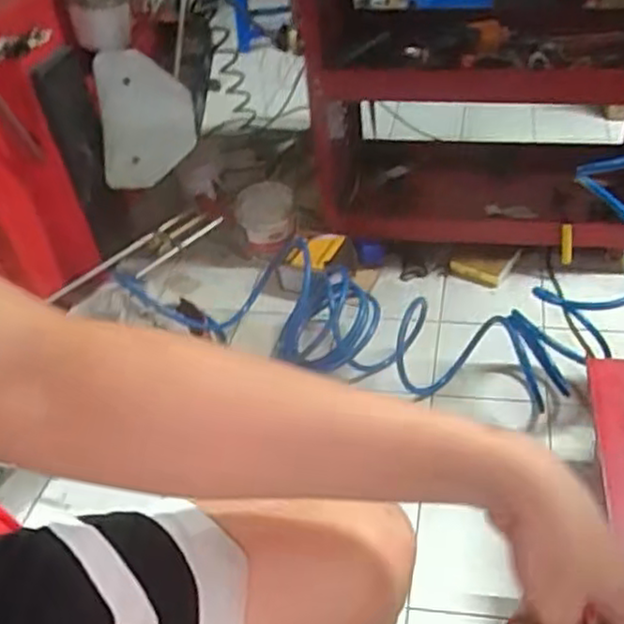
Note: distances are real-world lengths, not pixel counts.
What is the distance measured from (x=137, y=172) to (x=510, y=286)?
74.6cm

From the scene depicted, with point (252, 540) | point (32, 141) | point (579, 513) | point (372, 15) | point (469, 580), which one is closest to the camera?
point (579, 513)

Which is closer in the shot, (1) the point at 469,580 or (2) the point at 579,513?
(2) the point at 579,513

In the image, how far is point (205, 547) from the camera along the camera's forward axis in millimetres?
373

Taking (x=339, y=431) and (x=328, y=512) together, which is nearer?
(x=339, y=431)

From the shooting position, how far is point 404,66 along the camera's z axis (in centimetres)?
117.7

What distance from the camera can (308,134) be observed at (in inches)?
71.29

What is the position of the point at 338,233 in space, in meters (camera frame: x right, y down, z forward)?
(0.058, -0.157, 1.402)

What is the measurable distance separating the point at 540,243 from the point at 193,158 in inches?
31.85

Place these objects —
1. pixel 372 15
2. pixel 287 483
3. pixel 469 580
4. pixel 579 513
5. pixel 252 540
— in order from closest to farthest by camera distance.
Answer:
pixel 579 513 < pixel 287 483 < pixel 252 540 < pixel 469 580 < pixel 372 15

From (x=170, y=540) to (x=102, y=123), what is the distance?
108.7 cm

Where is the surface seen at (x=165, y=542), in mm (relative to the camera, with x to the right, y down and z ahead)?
(-82, 132, 385)

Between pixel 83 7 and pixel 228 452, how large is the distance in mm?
1255

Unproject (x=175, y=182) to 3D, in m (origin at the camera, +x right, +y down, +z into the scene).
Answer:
(-0.292, -0.277, 1.554)

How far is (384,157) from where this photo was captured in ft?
5.254

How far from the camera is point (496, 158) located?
149.7cm

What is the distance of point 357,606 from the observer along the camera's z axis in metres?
0.373

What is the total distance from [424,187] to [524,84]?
42.2 cm

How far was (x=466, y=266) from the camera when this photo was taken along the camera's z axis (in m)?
1.349

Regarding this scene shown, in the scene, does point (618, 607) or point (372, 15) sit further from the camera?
point (372, 15)

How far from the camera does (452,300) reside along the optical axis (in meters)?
1.365

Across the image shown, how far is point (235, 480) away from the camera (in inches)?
13.27

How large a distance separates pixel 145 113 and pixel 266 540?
3.525 feet
